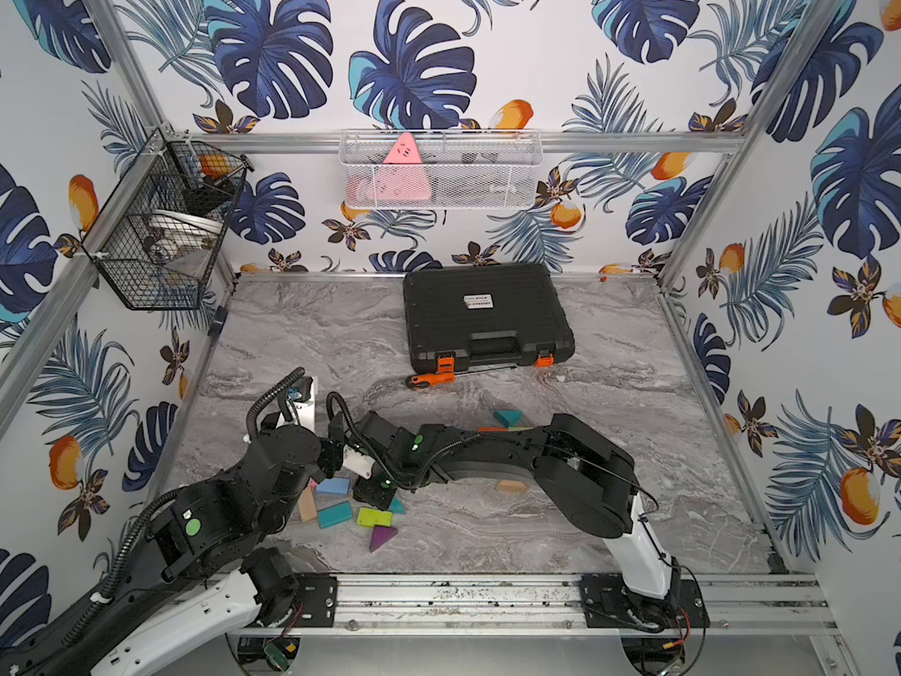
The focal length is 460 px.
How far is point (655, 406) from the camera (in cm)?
99.8
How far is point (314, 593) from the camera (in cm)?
77.4
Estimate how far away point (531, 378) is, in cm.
104.4
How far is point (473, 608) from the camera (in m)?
0.761
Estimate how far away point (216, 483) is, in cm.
50.9
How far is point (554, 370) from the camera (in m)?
1.059
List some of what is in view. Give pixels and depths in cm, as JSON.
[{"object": "black corner bracket", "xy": [222, 311], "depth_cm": 116.3}, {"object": "teal rectangular block", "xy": [336, 514], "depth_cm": 84.7}, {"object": "aluminium base rail", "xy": [367, 603], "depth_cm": 77.2}, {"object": "black plastic tool case", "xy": [462, 315], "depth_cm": 108.5}, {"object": "purple triangle block", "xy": [381, 534], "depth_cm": 81.6}, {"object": "black wire basket", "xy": [153, 244], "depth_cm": 84.9}]
